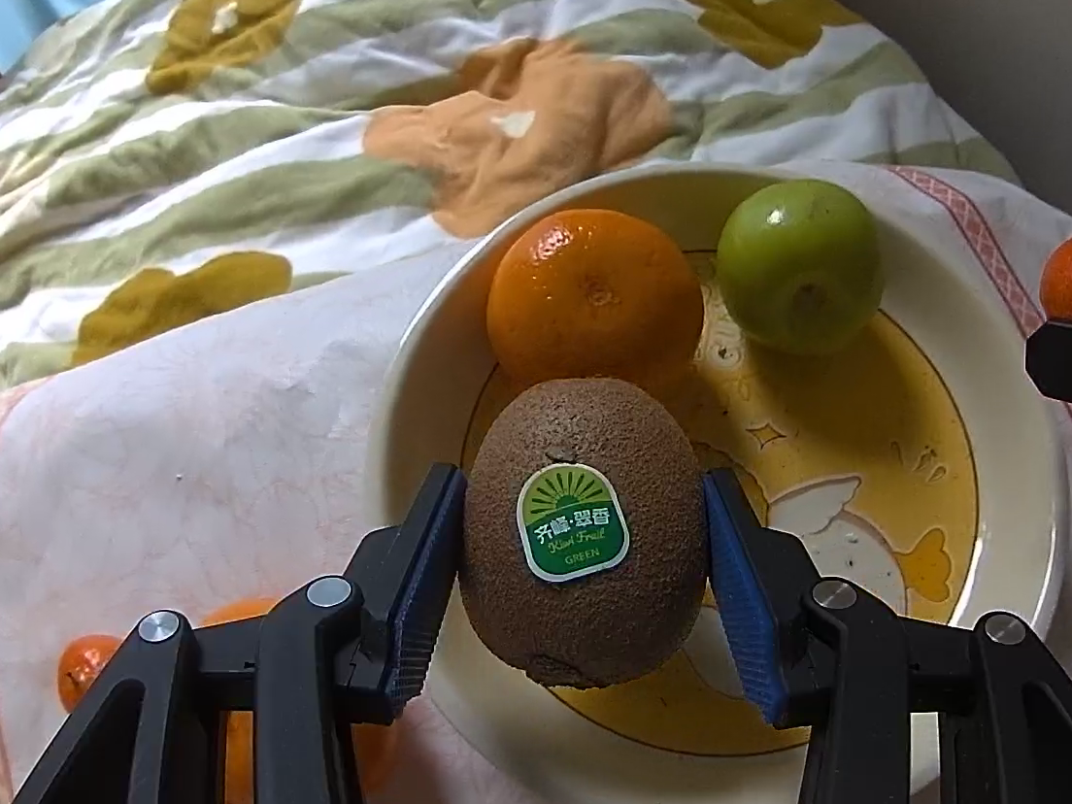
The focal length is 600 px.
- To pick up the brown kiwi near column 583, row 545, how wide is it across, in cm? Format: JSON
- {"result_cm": 4.2}
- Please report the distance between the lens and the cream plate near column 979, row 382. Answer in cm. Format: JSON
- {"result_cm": 16.4}
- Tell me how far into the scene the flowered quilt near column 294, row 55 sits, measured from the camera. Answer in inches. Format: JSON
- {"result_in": 22.0}
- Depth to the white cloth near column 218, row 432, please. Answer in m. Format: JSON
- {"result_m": 0.177}
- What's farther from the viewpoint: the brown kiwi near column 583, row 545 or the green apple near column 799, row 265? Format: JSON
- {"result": "green apple"}
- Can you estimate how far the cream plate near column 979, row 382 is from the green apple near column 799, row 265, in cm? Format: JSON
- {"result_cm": 7.9}
